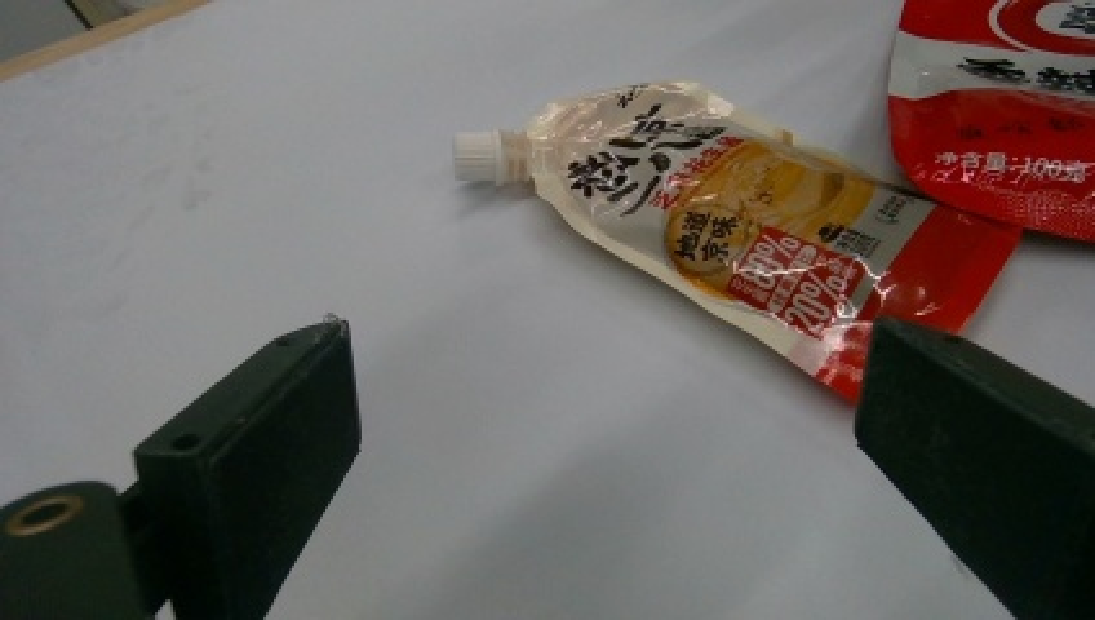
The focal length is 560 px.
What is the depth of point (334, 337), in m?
0.09
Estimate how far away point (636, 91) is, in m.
0.22
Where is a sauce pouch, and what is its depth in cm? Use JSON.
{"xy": [796, 246], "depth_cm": 15.7}
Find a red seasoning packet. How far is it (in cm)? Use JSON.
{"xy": [992, 58], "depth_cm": 22.3}
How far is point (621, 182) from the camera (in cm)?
19.5
